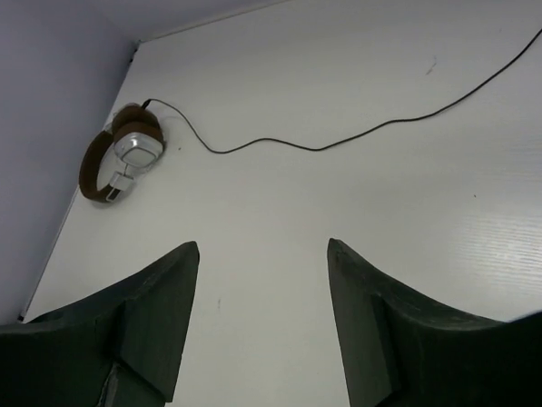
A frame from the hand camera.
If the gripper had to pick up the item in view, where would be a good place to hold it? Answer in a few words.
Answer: By the padded brown band
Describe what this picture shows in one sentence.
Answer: A pair of brown and silver headphones with a long dark cord lies on a white surface, with two dark gripper fingers in the foreground.
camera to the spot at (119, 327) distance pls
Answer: 7.4cm
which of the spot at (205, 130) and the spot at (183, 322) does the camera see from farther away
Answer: the spot at (205, 130)
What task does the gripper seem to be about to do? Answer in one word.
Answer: Grasping
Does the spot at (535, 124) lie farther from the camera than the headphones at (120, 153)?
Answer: no
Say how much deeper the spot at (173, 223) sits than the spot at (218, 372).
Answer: 12.7cm
